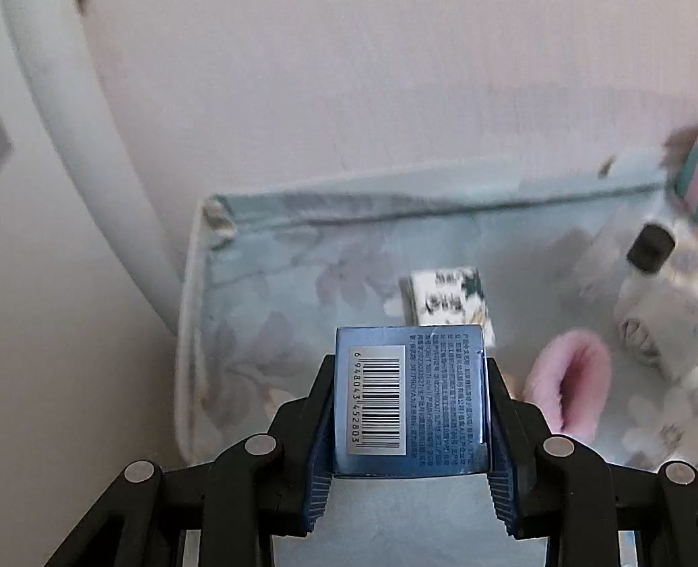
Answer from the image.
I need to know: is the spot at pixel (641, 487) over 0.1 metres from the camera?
no

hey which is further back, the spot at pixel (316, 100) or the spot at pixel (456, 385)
I think the spot at pixel (316, 100).

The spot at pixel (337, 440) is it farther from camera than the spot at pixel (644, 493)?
yes

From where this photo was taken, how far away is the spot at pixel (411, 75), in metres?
Roughly 0.279 metres from the viewpoint.

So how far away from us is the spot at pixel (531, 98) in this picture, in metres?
Maybe 0.295 metres.

